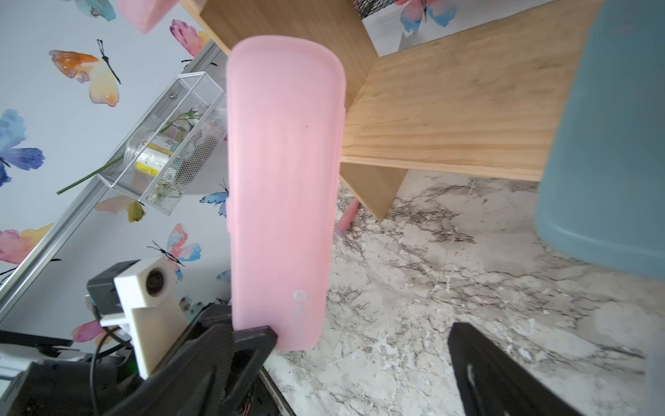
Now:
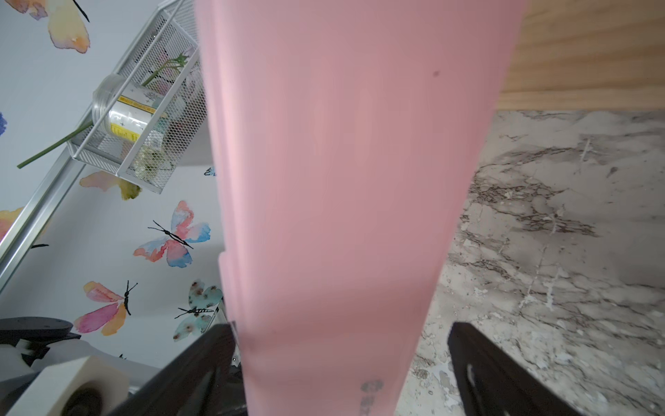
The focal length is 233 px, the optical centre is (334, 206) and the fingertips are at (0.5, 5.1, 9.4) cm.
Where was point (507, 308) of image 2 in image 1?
[424, 294]
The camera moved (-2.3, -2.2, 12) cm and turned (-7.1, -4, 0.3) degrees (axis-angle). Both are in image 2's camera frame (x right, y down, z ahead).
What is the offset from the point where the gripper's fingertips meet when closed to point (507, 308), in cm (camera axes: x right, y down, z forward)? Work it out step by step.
Same point in image 1: (424, 294)
Lens distortion: small
Without the rotation = (424, 294) rotated by (7.1, 4, -0.3) degrees = (440, 264)
Shift in x = 440 - 507 = -67 px
Pixels from centre = 440 - 334 = 106 px
Depth = (focal length × move right - pixels from centre × move ahead) / shift = (233 × (-2.3) - 106 × 12) / (-67) = (-535.9 - 1272) / (-67) = -1807.9 / (-67) = 27.0 cm
Right of the camera ≈ 20.2 cm
Down from the camera ≈ 11.0 cm
From the fingertips = (right, down, depth) - fingertips = (20.2, 11.0, 27.0) - (0.5, 5.1, 9.4) = (19.7, 5.9, 17.6) cm
If I closed now, would that point be between the fingertips? no
